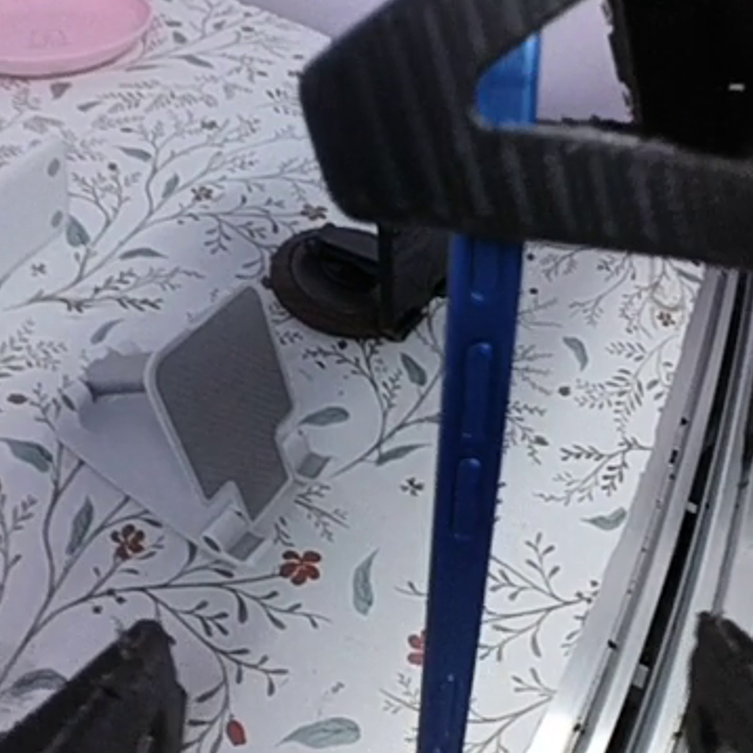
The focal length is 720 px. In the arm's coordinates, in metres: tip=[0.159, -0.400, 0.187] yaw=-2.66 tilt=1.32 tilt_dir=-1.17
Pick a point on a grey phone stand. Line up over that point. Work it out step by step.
Grey phone stand: at (196, 417)
Spot straight below the gripper: (432, 664)
Error right in the image ~ -0.054 m
Error up in the image ~ 0.121 m
Image right, in the arm's axes = (cos(yaw), sin(yaw)) = (cos(-2.66), sin(-2.66)) = (-0.886, -0.463)
Image up, in the arm's axes = (-sin(yaw), cos(yaw)) = (0.463, -0.886)
Move = error right * image right + error up * image up = -0.054 * (-0.886, -0.463) + 0.121 * (0.463, -0.886) = (0.104, -0.082) m
Goal = tip + move = (0.159, -0.400) + (0.104, -0.082) = (0.263, -0.482) m
Length of the move = sqrt(0.104**2 + (-0.082)**2) = 0.132 m
Already lined up (within 0.02 m)? 0.132 >= 0.02, so no
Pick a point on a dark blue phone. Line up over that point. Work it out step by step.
Dark blue phone: at (470, 438)
Spot straight below the gripper: (432, 664)
Error right in the image ~ -0.006 m (measured parallel to the ground, though from here the point appears right of the landing spot)
Error up in the image ~ 0.015 m
Image right, in the arm's axes = (cos(yaw), sin(yaw)) = (cos(-2.66), sin(-2.66)) = (-0.886, -0.463)
Image up, in the arm's axes = (-sin(yaw), cos(yaw)) = (0.463, -0.886)
Move = error right * image right + error up * image up = -0.006 * (-0.886, -0.463) + 0.015 * (0.463, -0.886) = (0.012, -0.011) m
Goal = tip + move = (0.159, -0.400) + (0.012, -0.011) = (0.171, -0.411) m
Length of the move = sqrt(0.012**2 + (-0.011)**2) = 0.016 m
Already lined up (within 0.02 m)? 0.016 < 0.02, so yes
